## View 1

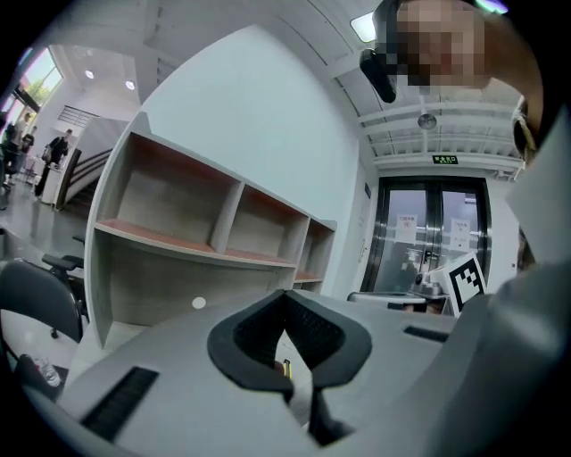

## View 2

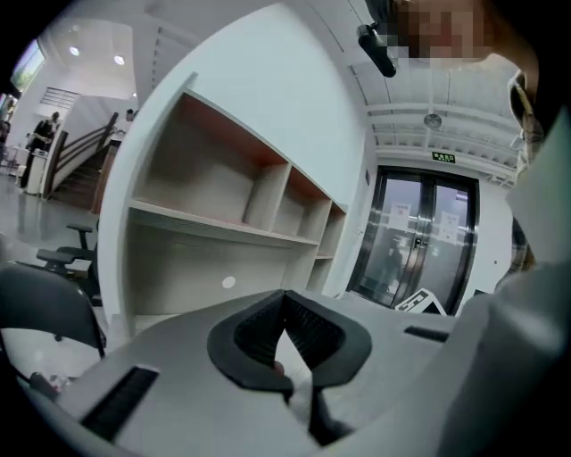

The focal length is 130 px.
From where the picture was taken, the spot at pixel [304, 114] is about 0.53 meters away.
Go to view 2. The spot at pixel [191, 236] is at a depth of 0.33 meters.
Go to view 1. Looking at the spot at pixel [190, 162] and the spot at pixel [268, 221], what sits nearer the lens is the spot at pixel [190, 162].
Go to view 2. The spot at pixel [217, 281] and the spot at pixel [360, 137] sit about 1.68 meters from each other.
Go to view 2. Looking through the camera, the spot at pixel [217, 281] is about 0.42 meters away.
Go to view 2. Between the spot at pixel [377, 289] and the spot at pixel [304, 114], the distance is 2.66 meters.
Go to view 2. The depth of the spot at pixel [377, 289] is 1.96 meters.
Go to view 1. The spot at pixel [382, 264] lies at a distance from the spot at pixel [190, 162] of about 2.54 meters.
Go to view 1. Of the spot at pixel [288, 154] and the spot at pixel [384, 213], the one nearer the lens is the spot at pixel [288, 154].
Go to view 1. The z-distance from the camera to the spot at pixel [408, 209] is 1.78 meters.
